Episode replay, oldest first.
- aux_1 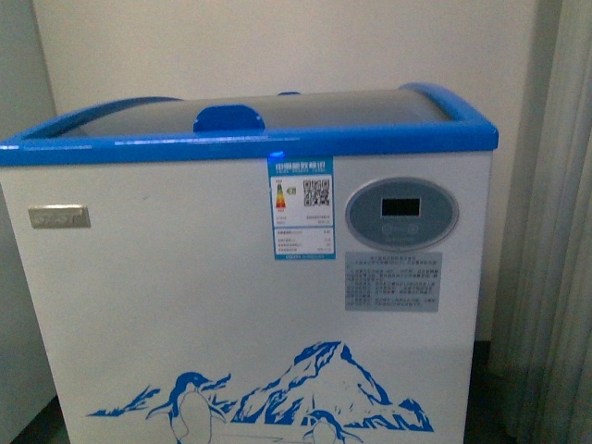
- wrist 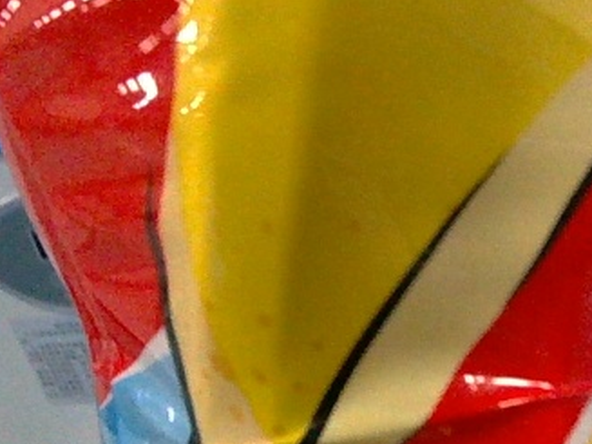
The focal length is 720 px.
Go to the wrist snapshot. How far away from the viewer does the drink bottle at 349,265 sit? Approx. 0.061 meters.
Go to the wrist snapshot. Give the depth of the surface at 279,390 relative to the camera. Approx. 0.060 meters.
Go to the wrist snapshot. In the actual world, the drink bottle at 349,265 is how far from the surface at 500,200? Approx. 0.014 meters.
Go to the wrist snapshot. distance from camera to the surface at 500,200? Approx. 0.061 meters.
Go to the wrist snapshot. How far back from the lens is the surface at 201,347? Approx. 0.060 meters.
